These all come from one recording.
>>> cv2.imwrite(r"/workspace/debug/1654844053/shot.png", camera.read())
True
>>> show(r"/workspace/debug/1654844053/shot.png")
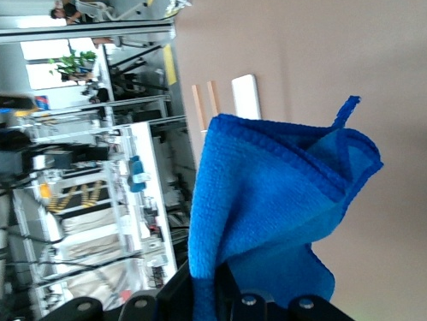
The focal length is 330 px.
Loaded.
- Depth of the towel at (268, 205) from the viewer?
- 13.2 centimeters.
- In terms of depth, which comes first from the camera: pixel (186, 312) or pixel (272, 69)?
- Pixel (186, 312).
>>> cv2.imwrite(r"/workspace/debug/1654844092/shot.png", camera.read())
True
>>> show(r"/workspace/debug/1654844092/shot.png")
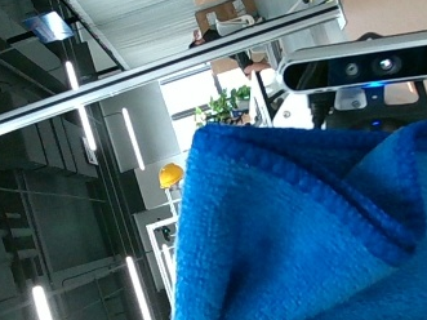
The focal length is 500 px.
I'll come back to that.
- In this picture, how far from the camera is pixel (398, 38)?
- 27.6 centimeters.
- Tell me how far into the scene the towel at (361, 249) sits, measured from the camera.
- 12.4 centimeters.
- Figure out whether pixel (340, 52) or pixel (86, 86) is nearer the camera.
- Pixel (340, 52).
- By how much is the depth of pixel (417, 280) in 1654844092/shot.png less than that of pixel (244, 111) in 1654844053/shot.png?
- 78.5 centimeters.
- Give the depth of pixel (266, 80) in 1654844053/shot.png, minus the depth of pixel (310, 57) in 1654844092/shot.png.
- 51.3 centimeters.
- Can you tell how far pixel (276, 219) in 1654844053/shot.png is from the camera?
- 13.2 centimeters.
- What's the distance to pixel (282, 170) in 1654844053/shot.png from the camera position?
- 12.7 centimeters.
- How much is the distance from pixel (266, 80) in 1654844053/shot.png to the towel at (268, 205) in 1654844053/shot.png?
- 70.3 centimeters.
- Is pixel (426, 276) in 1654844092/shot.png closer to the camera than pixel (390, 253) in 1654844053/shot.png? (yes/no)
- Yes.
